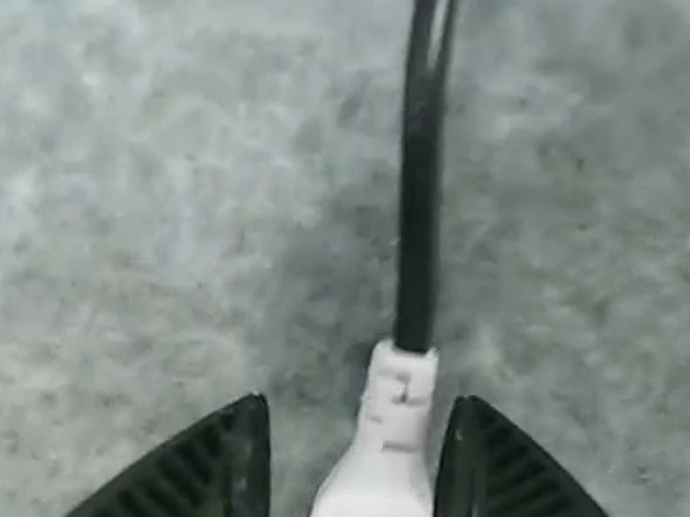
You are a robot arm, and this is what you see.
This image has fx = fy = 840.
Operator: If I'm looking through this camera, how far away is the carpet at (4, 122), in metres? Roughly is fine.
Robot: It's roughly 0.11 metres from the lens.
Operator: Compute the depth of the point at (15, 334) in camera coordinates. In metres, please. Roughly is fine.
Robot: I'd estimate 0.12 metres.
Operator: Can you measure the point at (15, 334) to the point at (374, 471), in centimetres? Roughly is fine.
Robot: They're about 6 centimetres apart.
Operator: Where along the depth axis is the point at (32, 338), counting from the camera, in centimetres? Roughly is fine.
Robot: 12 centimetres, roughly.
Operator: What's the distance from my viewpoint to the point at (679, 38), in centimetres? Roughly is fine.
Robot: 11 centimetres.
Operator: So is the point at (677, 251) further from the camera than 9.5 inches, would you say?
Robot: No
